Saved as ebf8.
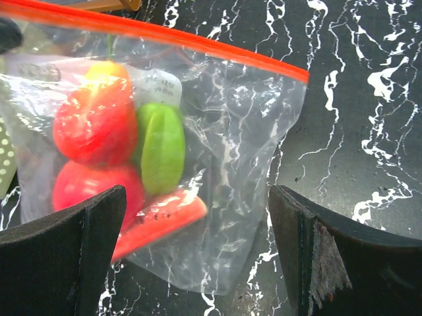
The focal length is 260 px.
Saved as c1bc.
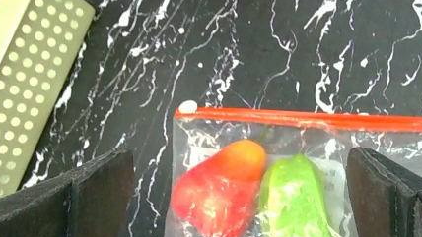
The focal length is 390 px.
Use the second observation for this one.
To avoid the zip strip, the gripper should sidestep left.
